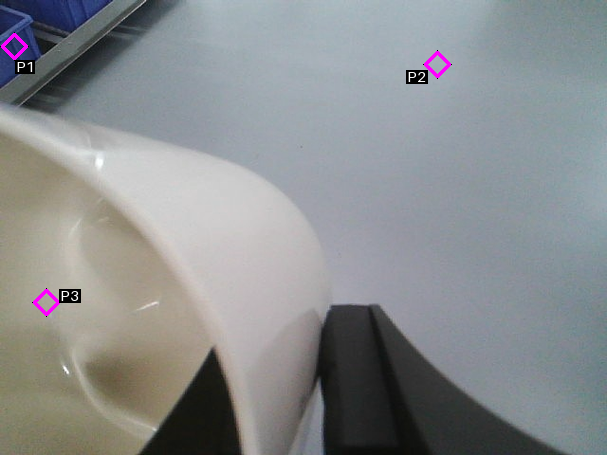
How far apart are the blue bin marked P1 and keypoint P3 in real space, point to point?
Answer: 174.5 cm
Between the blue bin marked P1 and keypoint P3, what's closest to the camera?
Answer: keypoint P3
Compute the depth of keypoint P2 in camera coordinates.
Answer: 179.5 cm
